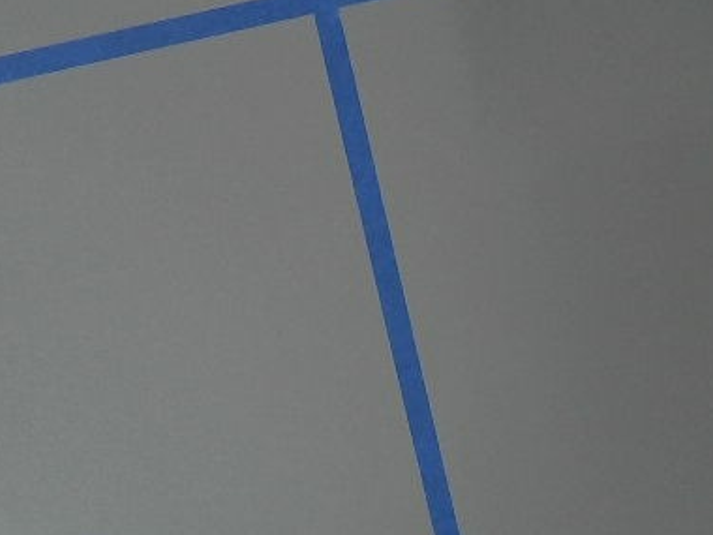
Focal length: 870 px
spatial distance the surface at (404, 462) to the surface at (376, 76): 15.2 cm.
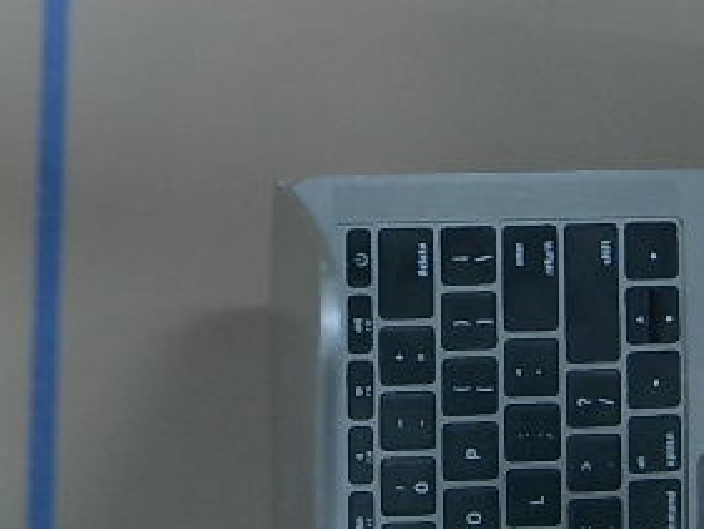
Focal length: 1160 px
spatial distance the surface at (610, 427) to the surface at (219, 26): 19.1 cm.
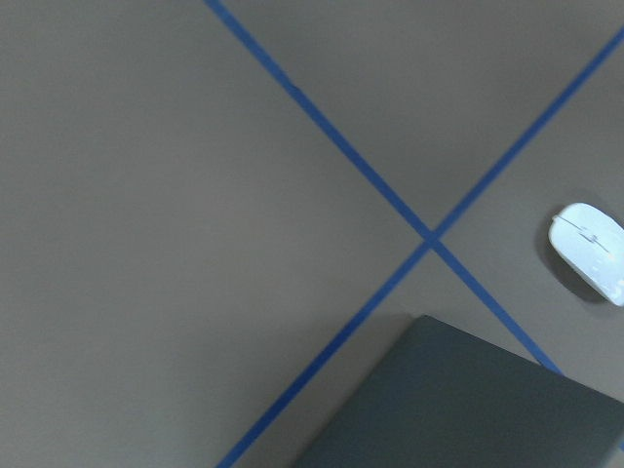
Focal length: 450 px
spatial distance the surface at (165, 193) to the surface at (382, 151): 18.4 cm.
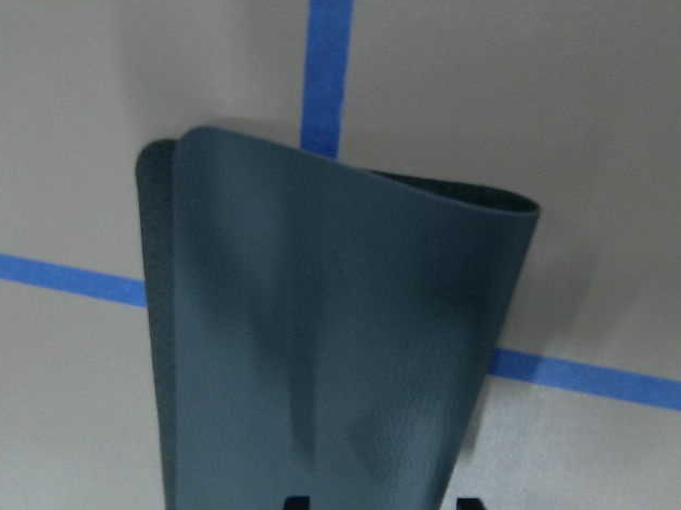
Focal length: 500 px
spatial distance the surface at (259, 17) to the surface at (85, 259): 9.3 cm.
